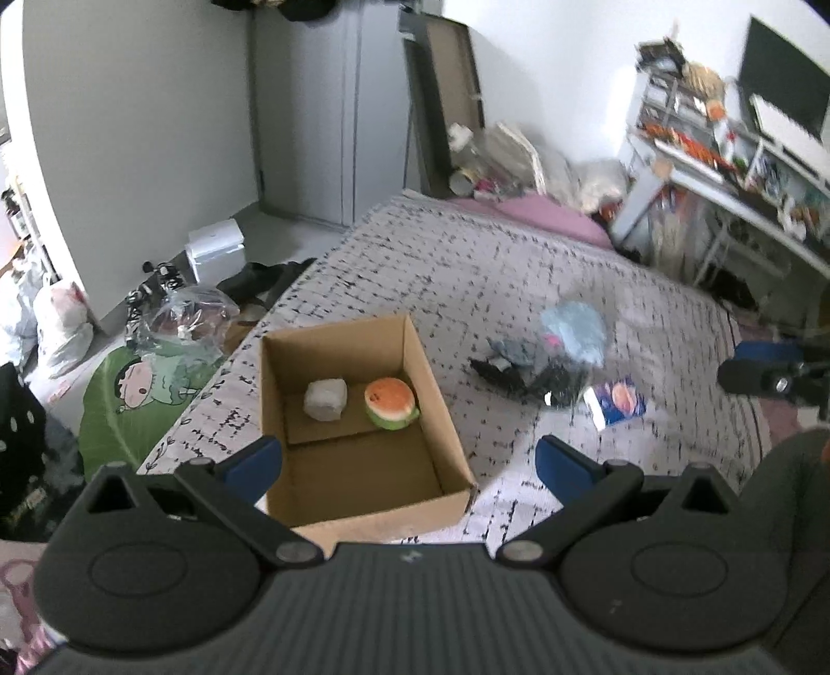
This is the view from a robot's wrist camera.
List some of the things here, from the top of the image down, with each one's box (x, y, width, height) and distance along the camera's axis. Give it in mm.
1. clear plastic bag: [482, 123, 65, 72], 820 mm
2. white plastic bag: [542, 146, 36, 63], 826 mm
3. white plastic bag: [574, 159, 54, 55], 784 mm
4. clear plastic bag: [648, 188, 60, 94], 835 mm
5. pink pillow: [450, 194, 163, 56], 776 mm
6. white plastic bin: [186, 219, 60, 67], 1178 mm
7. clear plastic bag: [147, 285, 93, 75], 1066 mm
8. light blue plastic bag: [541, 301, 66, 66], 444 mm
9. brown cardboard box: [260, 316, 216, 239], 363 mm
10. green cartoon mat: [79, 347, 141, 131], 883 mm
11. blue and white packet: [583, 376, 63, 55], 401 mm
12. orange and green round toy: [364, 377, 56, 53], 384 mm
13. white cube object: [303, 379, 45, 43], 390 mm

